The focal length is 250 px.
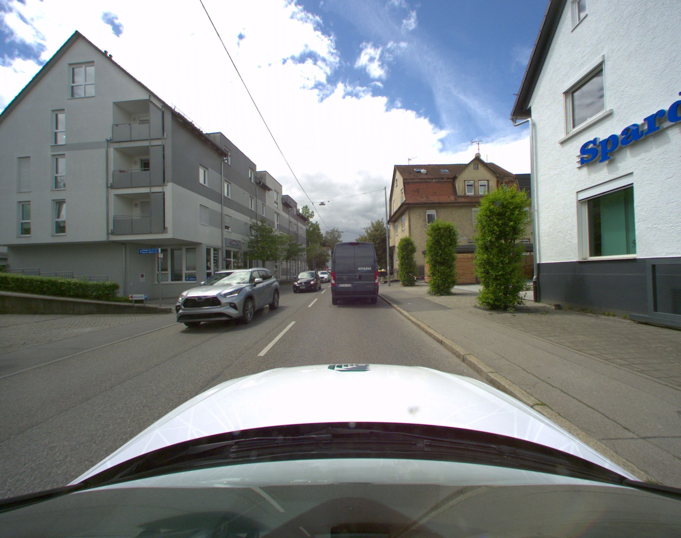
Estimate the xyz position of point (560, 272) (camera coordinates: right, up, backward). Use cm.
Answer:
(667, -14, -791)

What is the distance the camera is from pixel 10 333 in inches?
289

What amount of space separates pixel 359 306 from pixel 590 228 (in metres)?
7.83

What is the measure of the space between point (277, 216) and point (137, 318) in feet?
85.2

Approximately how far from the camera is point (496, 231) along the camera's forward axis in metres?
7.56

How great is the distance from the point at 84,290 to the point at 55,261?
25.8ft

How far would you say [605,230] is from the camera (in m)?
8.38

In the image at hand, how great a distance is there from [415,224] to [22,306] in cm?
2701

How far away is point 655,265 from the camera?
17.9ft

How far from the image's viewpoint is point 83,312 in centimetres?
1064

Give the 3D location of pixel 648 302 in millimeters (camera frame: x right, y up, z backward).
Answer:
(6289, -708, -5283)

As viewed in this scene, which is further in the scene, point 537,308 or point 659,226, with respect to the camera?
point 537,308

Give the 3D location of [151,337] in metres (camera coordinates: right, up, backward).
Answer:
(-4.99, -1.77, -6.56)

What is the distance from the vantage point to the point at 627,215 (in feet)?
20.1

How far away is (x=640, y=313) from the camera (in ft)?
18.8

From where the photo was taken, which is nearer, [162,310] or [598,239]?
[598,239]

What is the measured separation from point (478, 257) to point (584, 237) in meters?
2.89

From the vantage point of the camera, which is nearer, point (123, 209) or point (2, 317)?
point (2, 317)

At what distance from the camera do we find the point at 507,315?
22.7 ft

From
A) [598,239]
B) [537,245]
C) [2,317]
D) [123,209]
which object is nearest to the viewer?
[598,239]

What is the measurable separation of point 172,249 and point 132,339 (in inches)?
564

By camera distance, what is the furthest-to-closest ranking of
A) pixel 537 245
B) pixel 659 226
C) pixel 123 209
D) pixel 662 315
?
pixel 123 209 > pixel 537 245 > pixel 659 226 > pixel 662 315

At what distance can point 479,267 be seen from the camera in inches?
321
